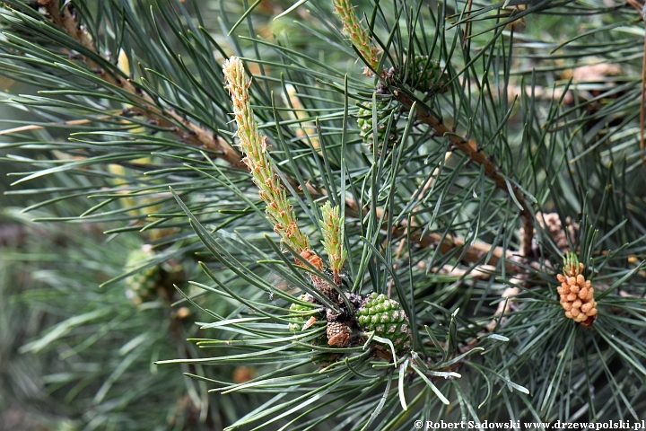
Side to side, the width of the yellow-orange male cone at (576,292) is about 1.4 cm.
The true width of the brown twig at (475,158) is 0.6 cm.
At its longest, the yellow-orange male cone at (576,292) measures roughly 3.2 cm.
